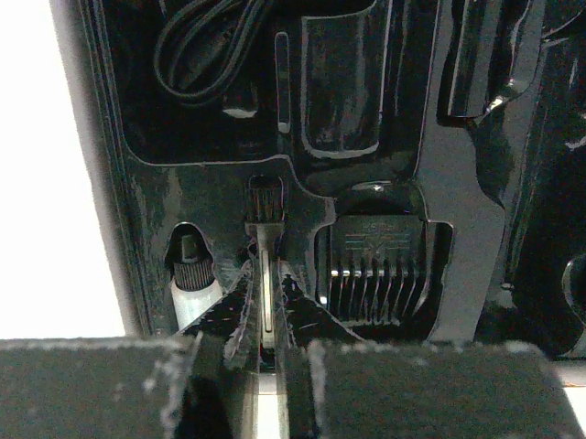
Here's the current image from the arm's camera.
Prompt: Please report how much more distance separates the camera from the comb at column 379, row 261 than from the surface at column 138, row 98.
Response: Around 2.5cm

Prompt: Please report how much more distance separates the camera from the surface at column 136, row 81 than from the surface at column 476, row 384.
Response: Around 10.1cm

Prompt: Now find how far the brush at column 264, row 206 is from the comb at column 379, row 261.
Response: Around 5.4cm

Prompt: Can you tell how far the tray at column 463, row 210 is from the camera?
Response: Around 14.9cm

